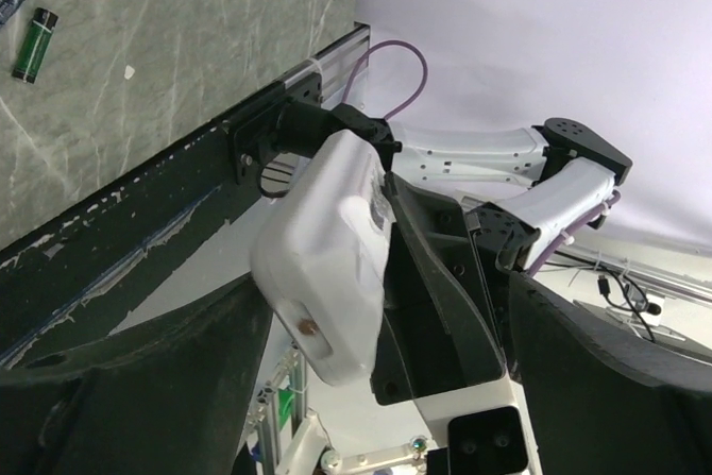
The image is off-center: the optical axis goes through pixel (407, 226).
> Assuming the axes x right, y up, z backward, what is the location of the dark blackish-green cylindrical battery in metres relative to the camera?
[-0.207, 0.117, -0.258]
